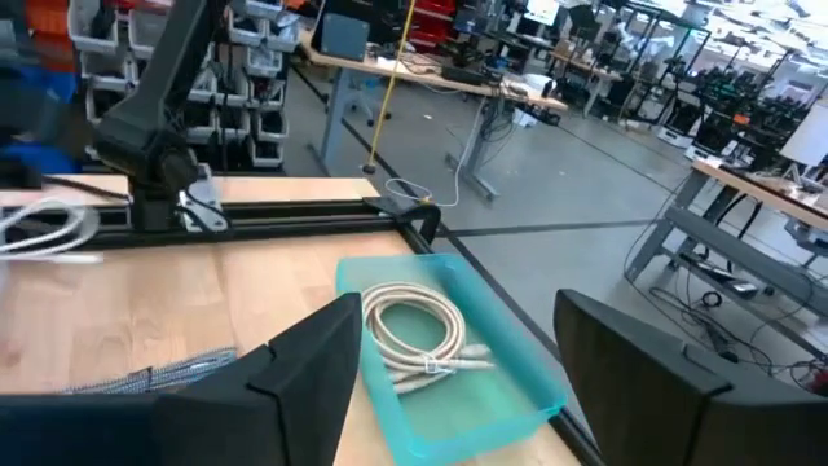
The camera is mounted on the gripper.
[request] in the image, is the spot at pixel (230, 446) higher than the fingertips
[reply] no
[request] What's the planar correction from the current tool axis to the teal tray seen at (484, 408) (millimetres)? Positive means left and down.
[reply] (-67, 293)
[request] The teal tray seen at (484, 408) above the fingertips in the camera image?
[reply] no
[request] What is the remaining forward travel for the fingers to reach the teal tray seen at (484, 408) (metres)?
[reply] 0.276
